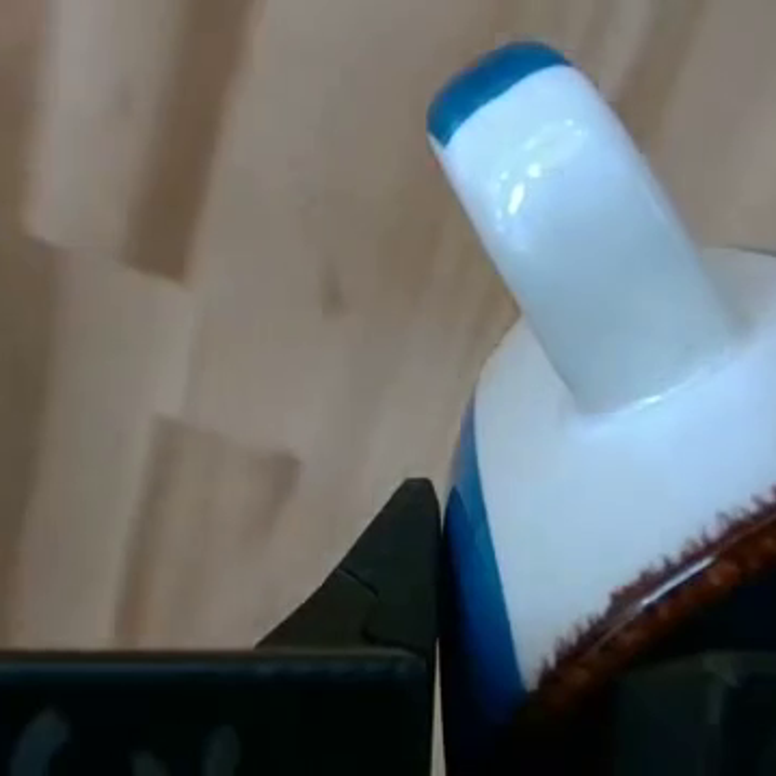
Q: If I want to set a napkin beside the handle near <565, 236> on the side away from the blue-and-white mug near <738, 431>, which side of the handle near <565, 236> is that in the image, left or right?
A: left
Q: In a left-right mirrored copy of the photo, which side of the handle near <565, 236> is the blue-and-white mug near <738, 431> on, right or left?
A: left
